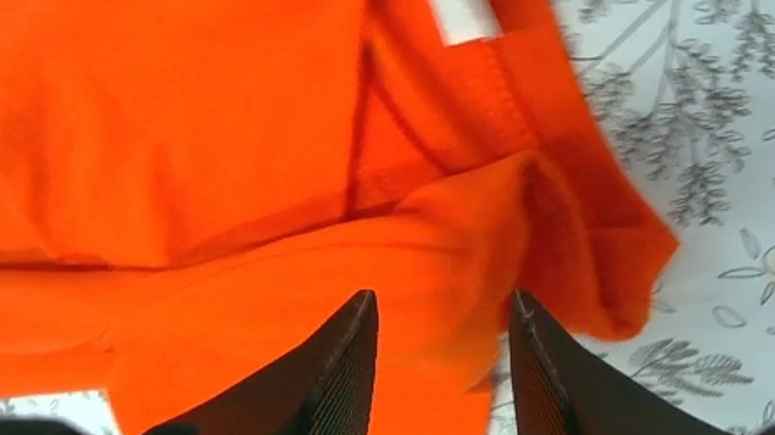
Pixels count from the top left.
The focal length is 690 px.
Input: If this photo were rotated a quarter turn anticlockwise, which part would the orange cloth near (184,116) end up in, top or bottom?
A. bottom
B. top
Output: A. bottom
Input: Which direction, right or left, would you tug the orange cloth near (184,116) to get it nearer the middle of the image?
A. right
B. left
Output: A. right
